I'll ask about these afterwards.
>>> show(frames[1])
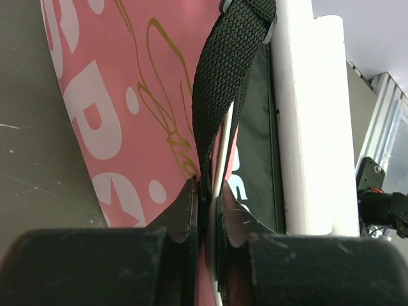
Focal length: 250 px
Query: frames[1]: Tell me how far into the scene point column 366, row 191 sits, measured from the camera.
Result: 474 millimeters
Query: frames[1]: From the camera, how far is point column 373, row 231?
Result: 463 millimeters
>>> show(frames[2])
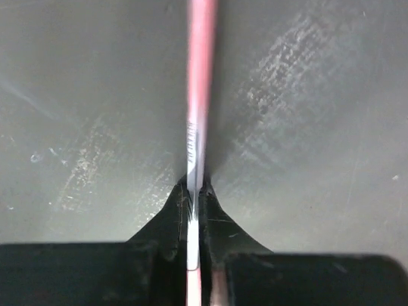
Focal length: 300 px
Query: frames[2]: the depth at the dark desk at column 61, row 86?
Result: 114 millimeters
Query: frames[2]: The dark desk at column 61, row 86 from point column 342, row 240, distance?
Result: 172 millimeters
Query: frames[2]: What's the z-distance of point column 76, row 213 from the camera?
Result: 161 millimeters
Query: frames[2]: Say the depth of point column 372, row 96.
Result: 119 millimeters
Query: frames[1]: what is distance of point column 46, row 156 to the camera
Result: 252 millimeters
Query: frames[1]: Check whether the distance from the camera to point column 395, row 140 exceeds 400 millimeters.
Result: Yes
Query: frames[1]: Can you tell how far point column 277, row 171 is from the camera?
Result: 378 millimeters
